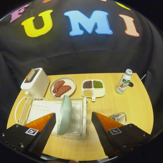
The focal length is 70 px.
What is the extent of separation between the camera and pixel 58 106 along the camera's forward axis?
41.4 centimetres

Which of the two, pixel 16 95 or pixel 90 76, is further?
pixel 16 95

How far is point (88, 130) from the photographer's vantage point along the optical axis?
0.303m

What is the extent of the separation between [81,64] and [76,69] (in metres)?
0.075

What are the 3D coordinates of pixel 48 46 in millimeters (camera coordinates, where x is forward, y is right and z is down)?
(505, -261, -336)

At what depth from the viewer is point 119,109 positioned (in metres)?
0.370

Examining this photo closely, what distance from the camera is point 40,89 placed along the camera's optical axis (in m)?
0.457

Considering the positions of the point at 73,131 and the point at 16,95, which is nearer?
the point at 73,131

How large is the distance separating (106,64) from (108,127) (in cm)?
66.0

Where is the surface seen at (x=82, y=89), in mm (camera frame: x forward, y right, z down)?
(495, 6, 63)

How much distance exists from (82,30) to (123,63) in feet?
1.645

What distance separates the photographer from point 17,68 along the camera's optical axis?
618 mm

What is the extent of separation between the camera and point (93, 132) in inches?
11.39

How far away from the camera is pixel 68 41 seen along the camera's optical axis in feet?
1.610

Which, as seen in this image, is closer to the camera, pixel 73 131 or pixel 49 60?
pixel 73 131

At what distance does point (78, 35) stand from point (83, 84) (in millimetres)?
434

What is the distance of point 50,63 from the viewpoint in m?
0.634
